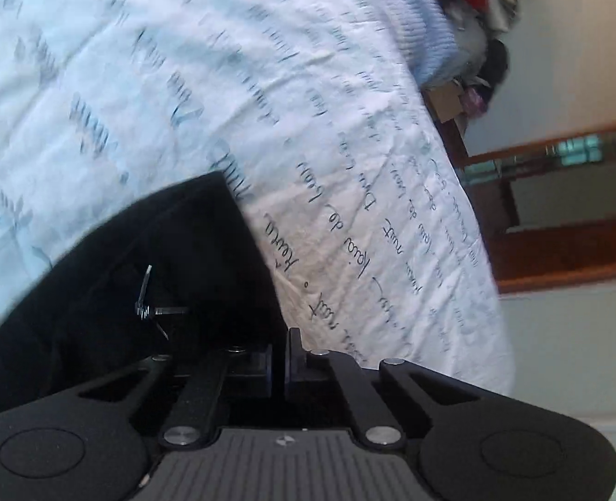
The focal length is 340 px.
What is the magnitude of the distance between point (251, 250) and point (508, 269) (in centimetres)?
194.8

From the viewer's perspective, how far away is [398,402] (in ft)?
0.264

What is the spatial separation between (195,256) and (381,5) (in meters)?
0.716

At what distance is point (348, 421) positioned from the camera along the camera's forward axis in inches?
2.72

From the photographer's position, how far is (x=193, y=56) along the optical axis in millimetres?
207

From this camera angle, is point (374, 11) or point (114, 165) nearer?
point (114, 165)

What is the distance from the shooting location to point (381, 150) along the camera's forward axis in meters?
0.373

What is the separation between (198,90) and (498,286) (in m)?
1.701

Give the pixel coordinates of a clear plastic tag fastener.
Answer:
(145,310)

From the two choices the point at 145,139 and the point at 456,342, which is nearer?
the point at 145,139

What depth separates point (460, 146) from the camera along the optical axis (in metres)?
2.202

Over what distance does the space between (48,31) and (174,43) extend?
3.61 inches

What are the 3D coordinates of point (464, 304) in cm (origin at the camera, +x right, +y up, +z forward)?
(25.0, -8.5, 50.4)

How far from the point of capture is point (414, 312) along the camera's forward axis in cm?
37.7

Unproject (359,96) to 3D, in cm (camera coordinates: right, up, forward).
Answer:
(6.1, 17.6, 36.3)

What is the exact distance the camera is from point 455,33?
139.8 centimetres

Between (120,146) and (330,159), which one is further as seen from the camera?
(330,159)

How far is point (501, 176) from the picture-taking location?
354.1 cm
